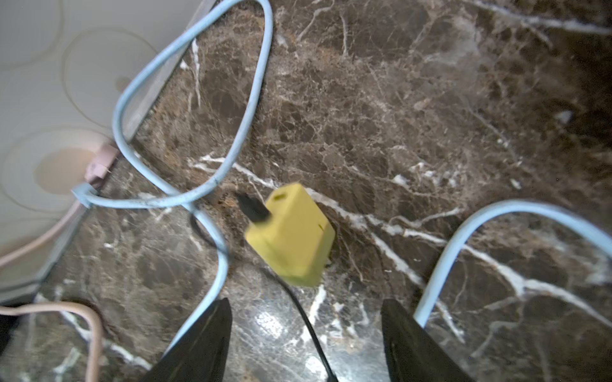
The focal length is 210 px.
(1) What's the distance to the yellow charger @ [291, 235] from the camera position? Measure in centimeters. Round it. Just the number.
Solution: 12
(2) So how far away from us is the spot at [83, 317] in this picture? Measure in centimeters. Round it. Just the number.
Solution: 19
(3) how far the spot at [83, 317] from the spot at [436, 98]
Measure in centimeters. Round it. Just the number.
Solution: 34
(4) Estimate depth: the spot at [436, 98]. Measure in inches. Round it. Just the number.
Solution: 6
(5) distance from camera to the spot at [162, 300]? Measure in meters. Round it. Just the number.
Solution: 0.18
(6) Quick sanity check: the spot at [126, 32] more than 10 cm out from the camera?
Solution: yes
